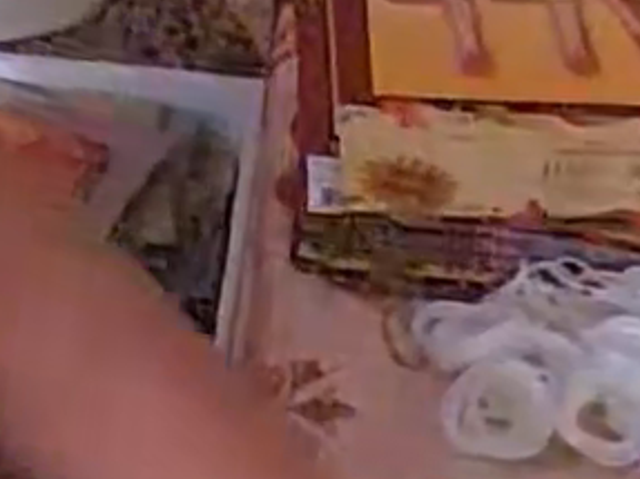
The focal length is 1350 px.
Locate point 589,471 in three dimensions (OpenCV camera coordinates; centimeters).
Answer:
(8.0, 6.9, 40.6)

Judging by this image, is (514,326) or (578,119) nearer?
(514,326)

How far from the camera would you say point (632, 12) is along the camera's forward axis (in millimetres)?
498

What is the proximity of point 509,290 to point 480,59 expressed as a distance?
0.090m

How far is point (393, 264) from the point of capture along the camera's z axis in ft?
1.456

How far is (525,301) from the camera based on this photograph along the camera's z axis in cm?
43.3

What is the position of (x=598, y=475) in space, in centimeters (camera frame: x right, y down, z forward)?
(8.3, 7.0, 40.5)

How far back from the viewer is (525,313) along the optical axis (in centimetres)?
42.8

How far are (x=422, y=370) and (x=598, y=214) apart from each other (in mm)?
77

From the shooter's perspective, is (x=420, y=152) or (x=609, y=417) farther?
(x=420, y=152)

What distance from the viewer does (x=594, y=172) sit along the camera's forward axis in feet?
1.479

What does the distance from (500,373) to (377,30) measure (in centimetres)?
13.8

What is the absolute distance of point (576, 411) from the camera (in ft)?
1.343

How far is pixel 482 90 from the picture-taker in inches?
18.55

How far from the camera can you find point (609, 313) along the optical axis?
417mm

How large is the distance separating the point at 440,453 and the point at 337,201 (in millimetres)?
86

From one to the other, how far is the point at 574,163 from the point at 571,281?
44 mm

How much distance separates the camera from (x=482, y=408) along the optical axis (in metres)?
0.414

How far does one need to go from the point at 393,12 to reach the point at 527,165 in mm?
80

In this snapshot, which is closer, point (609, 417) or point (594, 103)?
point (609, 417)

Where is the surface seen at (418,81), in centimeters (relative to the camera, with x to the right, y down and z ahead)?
(3.4, -5.4, 46.8)
